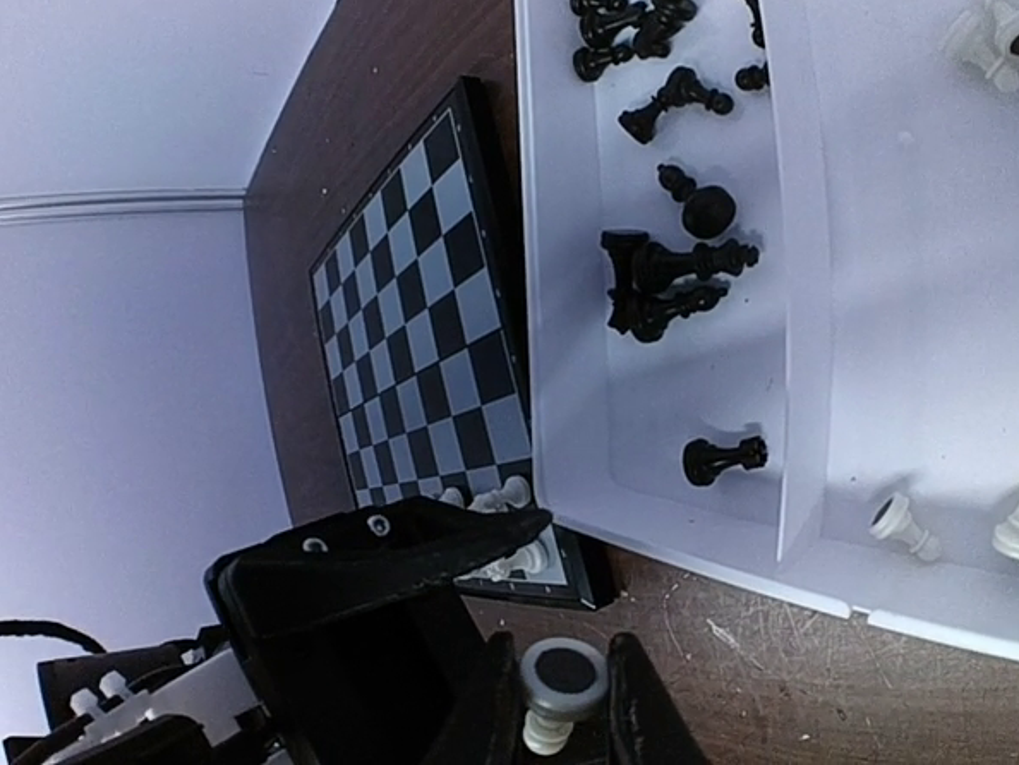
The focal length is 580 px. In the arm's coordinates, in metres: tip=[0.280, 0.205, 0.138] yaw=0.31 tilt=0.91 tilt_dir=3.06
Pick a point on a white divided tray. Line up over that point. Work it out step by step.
White divided tray: at (901, 340)
Where the gripper would land: (853, 485)
Gap right in the image ≈ 0.012 m
Gap up in the image ≈ 0.049 m
Image right, in the arm's axes = (cos(yaw), sin(yaw)) = (cos(0.31), sin(0.31)) = (0.952, 0.305)
Image up, in the arm's axes = (-sin(yaw), cos(yaw)) = (-0.305, 0.952)
Move = gap right · image right + gap up · image up = 0.012 · (0.952, 0.305) + 0.049 · (-0.305, 0.952) = (-0.004, 0.050) m
New position = tip + move = (0.280, 0.205) + (-0.004, 0.050) = (0.276, 0.255) m
Distance to move = √((-0.004)² + 0.050²) = 0.050 m
Lined up to begin with (within 0.02 m)? 0.050 ≥ 0.02, so no
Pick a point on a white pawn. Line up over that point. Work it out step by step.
White pawn: at (894, 524)
Where the gripper would land: (853, 485)
Gap right in the image ≈ 0.019 m
Gap up in the image ≈ -0.005 m
Image right, in the arm's axes = (cos(yaw), sin(yaw)) = (cos(0.31), sin(0.31)) = (0.952, 0.305)
Image up, in the arm's axes = (-sin(yaw), cos(yaw)) = (-0.305, 0.952)
Move = gap right · image right + gap up · image up = 0.019 · (0.952, 0.305) + (-0.005) · (-0.305, 0.952) = (0.020, 0.001) m
New position = tip + move = (0.280, 0.205) + (0.020, 0.001) = (0.300, 0.206) m
Distance to move = √(0.020² + 0.001²) = 0.02002 m
Lined up to begin with (within 0.02 m)? 0.02002 ≥ 0.02, so no
